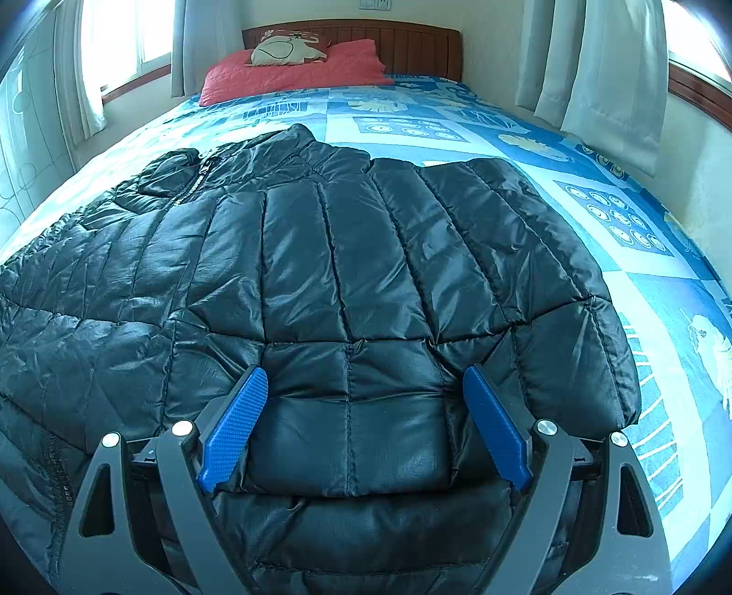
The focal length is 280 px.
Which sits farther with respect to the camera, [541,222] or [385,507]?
[541,222]

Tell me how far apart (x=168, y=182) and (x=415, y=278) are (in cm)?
24.8

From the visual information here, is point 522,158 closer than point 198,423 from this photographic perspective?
No

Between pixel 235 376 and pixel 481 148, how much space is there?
0.398m

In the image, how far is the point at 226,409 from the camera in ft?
0.239

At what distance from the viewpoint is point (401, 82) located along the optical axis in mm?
960

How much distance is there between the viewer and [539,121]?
0.565 m

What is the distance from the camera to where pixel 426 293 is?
0.383 ft

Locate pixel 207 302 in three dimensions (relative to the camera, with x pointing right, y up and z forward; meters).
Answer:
(-0.071, -0.002, 0.111)

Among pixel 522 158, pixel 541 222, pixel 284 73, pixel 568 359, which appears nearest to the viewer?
pixel 568 359

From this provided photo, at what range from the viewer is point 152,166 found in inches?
8.67

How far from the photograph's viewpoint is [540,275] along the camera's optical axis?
0.113 m

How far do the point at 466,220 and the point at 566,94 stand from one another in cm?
58.6

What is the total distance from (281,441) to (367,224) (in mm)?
109

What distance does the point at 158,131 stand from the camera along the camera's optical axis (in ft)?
1.856

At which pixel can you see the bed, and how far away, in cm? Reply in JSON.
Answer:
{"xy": [528, 137], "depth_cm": 43.5}

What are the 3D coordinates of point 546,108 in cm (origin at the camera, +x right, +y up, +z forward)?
(42.0, 44.0, 44.4)

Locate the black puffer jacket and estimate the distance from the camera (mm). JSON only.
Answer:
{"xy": [320, 257], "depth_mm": 129}

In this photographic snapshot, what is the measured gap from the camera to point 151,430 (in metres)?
0.076
